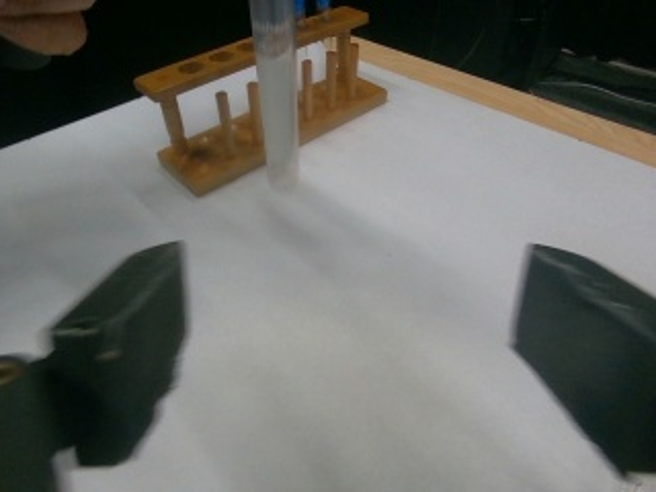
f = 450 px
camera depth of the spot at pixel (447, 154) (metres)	0.417
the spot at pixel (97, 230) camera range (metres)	0.345
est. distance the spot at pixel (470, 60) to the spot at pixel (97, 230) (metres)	1.516
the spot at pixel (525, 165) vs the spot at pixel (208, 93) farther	spot at pixel (208, 93)
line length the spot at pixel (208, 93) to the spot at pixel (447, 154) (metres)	0.277
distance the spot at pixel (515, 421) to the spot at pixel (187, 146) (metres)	0.328
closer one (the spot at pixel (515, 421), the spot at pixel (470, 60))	spot at pixel (515, 421)
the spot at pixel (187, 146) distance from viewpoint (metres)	0.394
